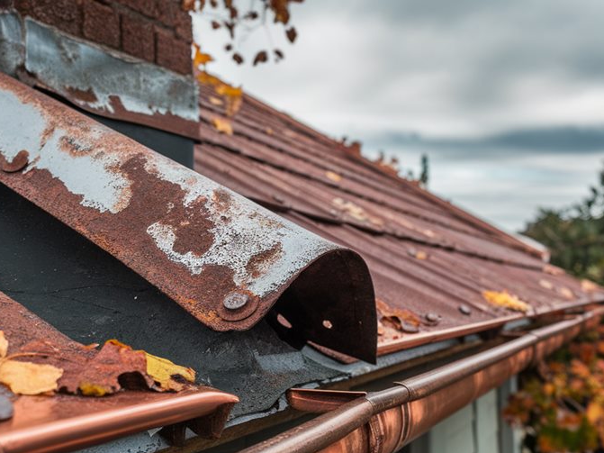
camera-to-fallen leaf seen at [121, 371] distance (mm): 610
distance camera to the point at [22, 162] (mm): 874
depth reading for the point at [233, 218] (mm): 791
the point at [76, 197] distance from lens (mm): 827
